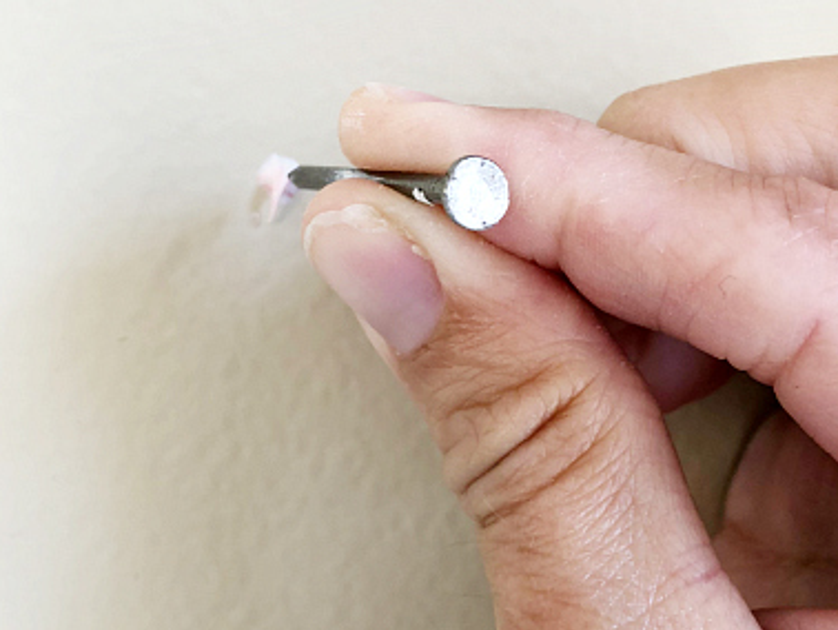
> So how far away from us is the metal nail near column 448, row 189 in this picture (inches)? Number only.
6.0
